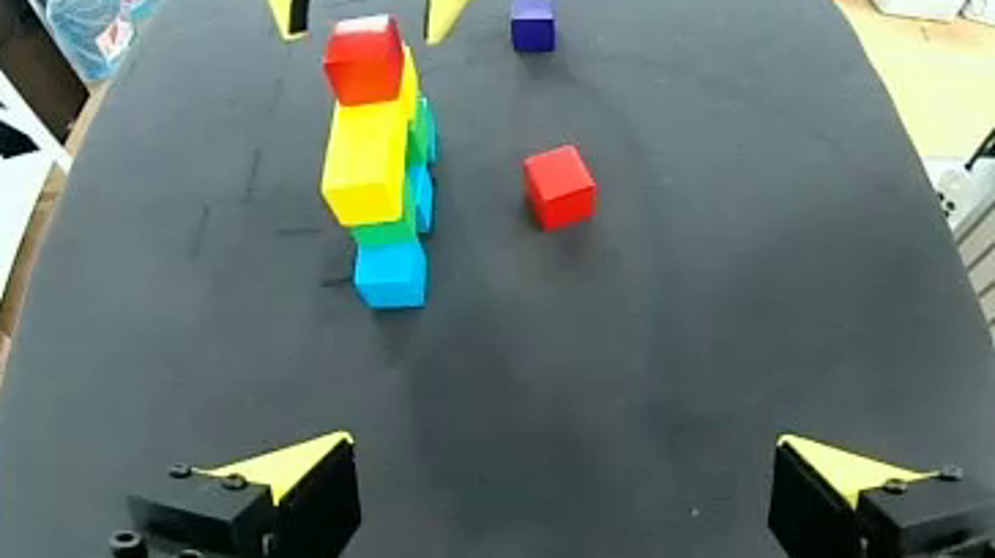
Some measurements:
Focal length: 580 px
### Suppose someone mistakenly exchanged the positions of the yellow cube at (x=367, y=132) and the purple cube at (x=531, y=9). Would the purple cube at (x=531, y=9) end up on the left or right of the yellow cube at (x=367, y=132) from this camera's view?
left

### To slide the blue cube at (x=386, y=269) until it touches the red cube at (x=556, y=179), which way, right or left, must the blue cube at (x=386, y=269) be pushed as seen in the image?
right

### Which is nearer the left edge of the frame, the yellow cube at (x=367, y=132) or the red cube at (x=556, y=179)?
the yellow cube

